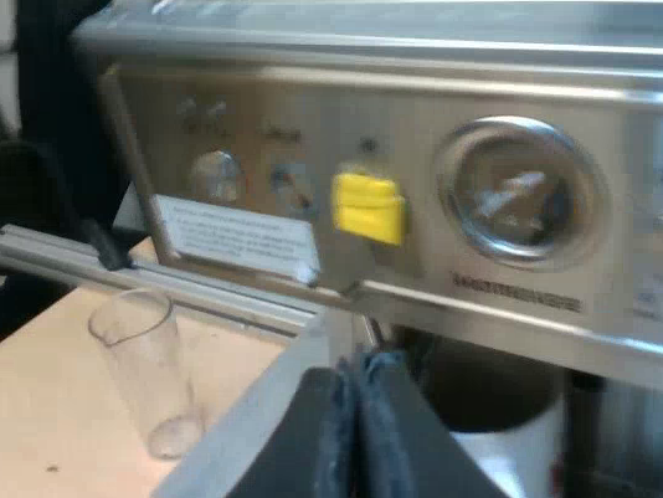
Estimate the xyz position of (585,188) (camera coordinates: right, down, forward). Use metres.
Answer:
(0.065, -0.016, 0.195)

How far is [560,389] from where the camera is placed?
337 millimetres

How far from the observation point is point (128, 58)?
0.257 metres

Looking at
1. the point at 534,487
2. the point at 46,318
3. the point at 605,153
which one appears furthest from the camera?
the point at 46,318

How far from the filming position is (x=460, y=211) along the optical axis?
0.716ft

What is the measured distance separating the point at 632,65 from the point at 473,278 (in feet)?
0.253

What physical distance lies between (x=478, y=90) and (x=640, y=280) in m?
0.066

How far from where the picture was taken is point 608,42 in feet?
0.604

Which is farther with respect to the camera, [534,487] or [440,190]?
[534,487]

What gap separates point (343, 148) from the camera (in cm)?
22.7

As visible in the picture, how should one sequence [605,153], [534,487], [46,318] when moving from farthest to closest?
[46,318]
[534,487]
[605,153]

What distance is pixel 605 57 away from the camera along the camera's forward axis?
0.595 feet

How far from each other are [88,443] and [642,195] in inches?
18.48

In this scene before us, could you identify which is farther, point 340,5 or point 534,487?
point 534,487

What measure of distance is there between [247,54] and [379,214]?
63 millimetres

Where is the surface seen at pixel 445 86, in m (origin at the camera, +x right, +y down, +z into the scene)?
(0.030, -0.043, 0.202)

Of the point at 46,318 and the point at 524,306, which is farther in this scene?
the point at 46,318

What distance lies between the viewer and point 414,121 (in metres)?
0.210

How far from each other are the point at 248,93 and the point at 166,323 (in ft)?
0.959

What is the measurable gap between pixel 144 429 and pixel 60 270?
31.5cm

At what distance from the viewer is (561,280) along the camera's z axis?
212mm

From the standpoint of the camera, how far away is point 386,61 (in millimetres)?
209

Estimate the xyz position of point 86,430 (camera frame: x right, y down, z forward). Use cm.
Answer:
(-18.0, 13.3, 56.6)
